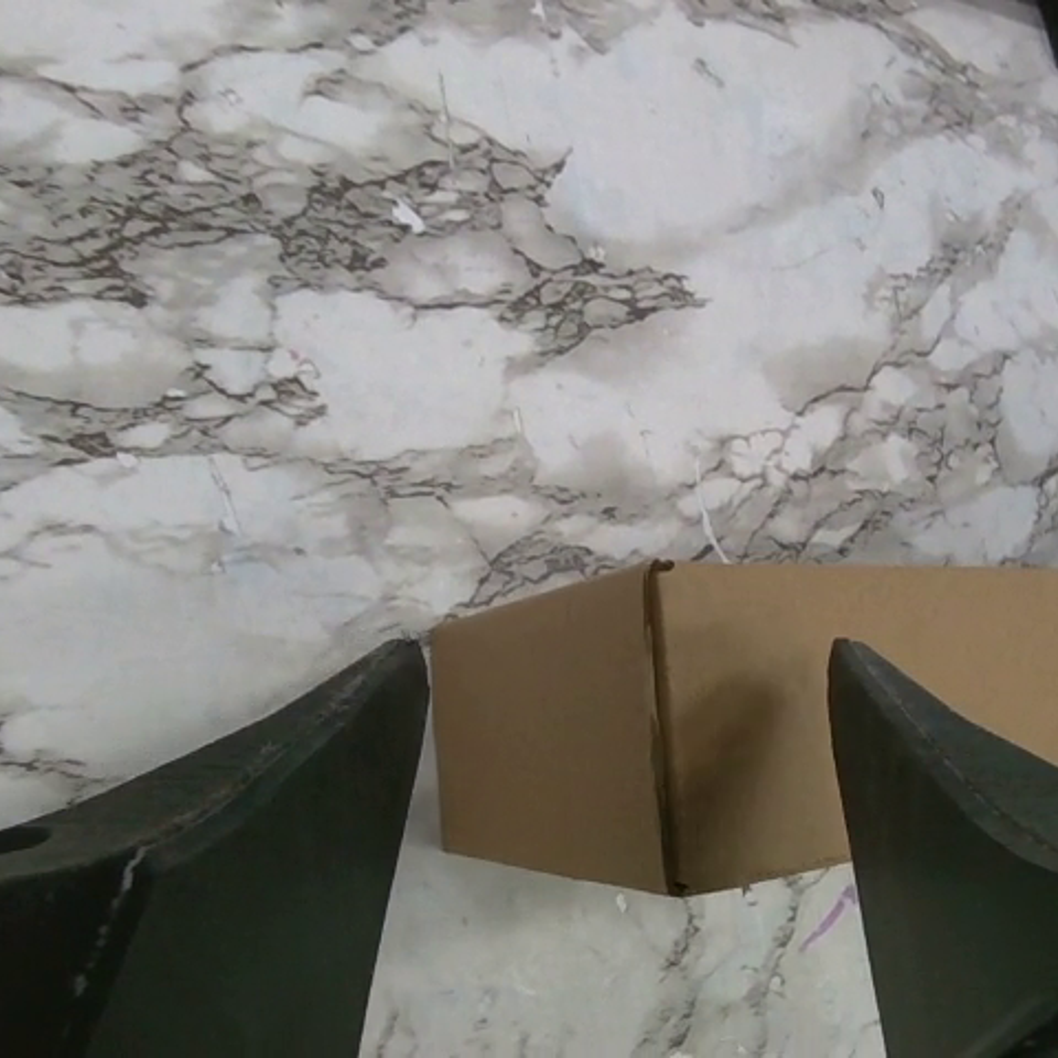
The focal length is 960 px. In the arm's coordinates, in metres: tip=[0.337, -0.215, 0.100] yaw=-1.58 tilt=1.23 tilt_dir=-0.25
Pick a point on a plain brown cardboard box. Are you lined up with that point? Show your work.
Plain brown cardboard box: pixel (631, 728)
Where the gripper would land, going straight down: (606, 665)
Offset right in the image ≈ 0.003 m
Offset up in the image ≈ -0.010 m
Image right, in the arm's axes = (cos(yaw), sin(yaw)) = (cos(-1.58), sin(-1.58)) = (-0.009, -1.000)
Image up, in the arm's axes = (-sin(yaw), cos(yaw)) = (1.000, -0.009)
Move = offset right × image right + offset up × image up = 0.003 × (-0.009, -1.000) + (-0.010) × (1.000, -0.009) = (-0.010, -0.003) m
Target = tip + move = (0.337, -0.215) + (-0.010, -0.003) = (0.327, -0.218) m
Length of the move = √((-0.010)² + (-0.003)²) = 0.010 m
Lined up (within 0.02 m)? 0.010 < 0.02, so yes
